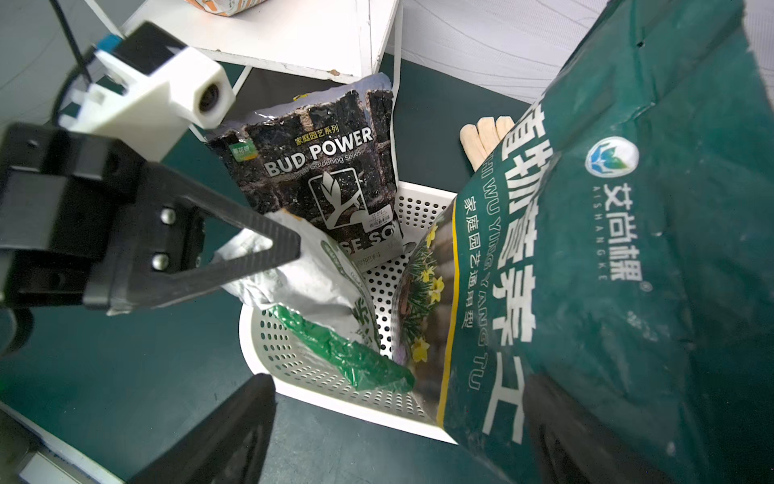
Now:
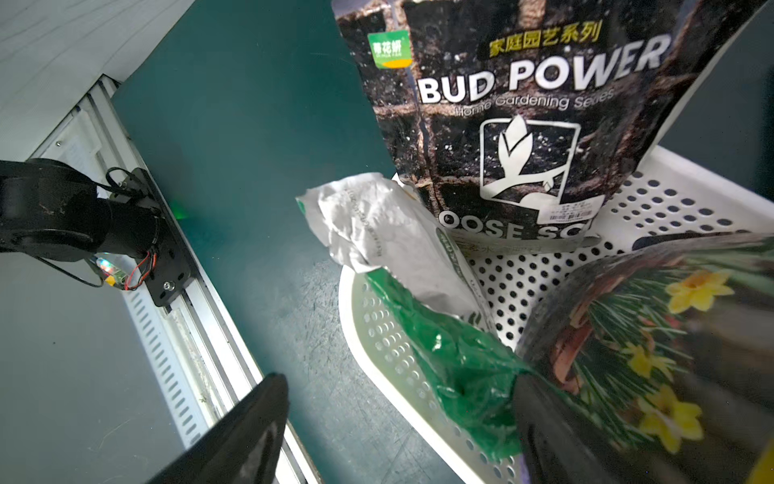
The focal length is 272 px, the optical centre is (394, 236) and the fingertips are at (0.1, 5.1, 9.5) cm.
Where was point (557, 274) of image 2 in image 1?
[401, 275]
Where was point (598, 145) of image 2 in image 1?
[369, 177]
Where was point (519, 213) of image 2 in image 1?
[353, 230]
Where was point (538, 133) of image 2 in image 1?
[338, 178]
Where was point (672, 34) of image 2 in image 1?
[369, 127]
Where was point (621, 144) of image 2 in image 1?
[381, 176]
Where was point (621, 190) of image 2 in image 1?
[401, 209]
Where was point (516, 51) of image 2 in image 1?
[308, 141]
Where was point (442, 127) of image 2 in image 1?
[287, 188]
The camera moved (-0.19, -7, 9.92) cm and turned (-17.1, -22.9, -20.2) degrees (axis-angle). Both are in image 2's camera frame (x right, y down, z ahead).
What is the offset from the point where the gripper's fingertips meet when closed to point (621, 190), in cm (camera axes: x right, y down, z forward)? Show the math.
In image 1: (401, 209)
Lens distortion: small
Without the rotation = (401, 209) rotated by (17.1, 22.9, 20.2) degrees = (549, 141)
Disparity in x = 549 - 621 = -72 px
Pixels from centre = 549 - 394 = 155 px
Depth = (focal length × move right - pixels from centre × move ahead) / disparity = (272 × (-0.19) - 155 × 9.92) / (-72) = (-51.68 - 1537.6) / (-72) = -1589.28 / (-72) = 22.1 cm
Right of the camera ≈ 18.5 cm
Down from the camera ≈ -3.4 cm
Offset = (right, down, depth) - fingertips = (18.5, -3.4, 22.1) - (0.1, 5.1, 9.5) = (18.4, -8.5, 12.6) cm
Would the fingertips close on that exact spot? no
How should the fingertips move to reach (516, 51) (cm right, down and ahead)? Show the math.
In image 1: (308, 141)
Lens distortion: small, but non-square pixels can throw off triangulation
Depth ≈ 12.3 cm
Right of the camera ≈ 5.5 cm
Down from the camera ≈ -7.8 cm
Offset = (right, down, depth) - fingertips = (5.5, -7.8, 12.3) - (0.1, 5.1, 9.5) = (5.4, -12.9, 2.8) cm
Would the fingertips close on that exact spot? no
